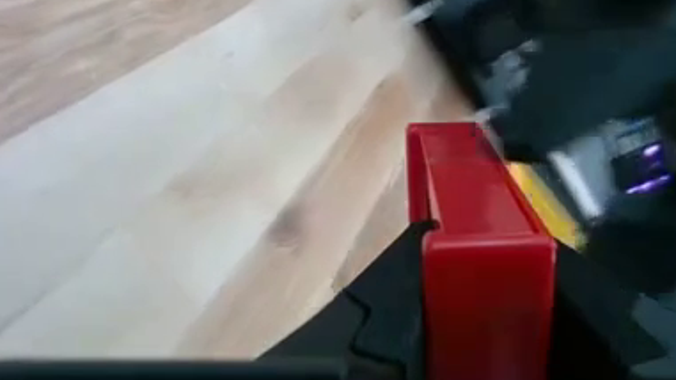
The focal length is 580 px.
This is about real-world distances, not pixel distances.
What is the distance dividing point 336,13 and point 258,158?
0.502 ft

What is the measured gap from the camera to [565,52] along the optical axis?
10.2cm

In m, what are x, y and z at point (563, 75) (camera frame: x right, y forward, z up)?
(0.041, 0.098, 0.021)

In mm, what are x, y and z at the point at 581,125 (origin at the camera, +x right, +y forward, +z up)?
(41, 93, 11)

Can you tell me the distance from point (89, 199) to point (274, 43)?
14.8cm

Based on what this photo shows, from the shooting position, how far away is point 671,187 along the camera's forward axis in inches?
5.95

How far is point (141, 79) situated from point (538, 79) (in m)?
0.187

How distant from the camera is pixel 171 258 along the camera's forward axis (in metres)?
0.228

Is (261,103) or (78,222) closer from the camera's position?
(78,222)

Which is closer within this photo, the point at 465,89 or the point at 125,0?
the point at 125,0

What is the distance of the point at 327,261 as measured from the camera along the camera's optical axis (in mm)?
293

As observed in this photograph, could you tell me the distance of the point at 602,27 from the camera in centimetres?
10.1

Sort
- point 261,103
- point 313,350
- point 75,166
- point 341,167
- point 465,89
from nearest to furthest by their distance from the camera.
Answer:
point 313,350 < point 75,166 < point 261,103 < point 341,167 < point 465,89

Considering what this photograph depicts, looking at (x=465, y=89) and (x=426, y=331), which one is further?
(x=465, y=89)

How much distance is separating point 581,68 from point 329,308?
6.2 cm

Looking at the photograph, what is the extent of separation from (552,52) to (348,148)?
241 millimetres

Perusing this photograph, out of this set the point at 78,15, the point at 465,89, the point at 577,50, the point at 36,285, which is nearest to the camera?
the point at 577,50

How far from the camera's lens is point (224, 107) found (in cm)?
27.6

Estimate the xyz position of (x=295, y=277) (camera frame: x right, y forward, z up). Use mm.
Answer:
(-18, 273, -40)

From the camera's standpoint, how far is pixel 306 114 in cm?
32.3

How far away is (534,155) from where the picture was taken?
0.091 metres

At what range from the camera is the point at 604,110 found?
94 mm
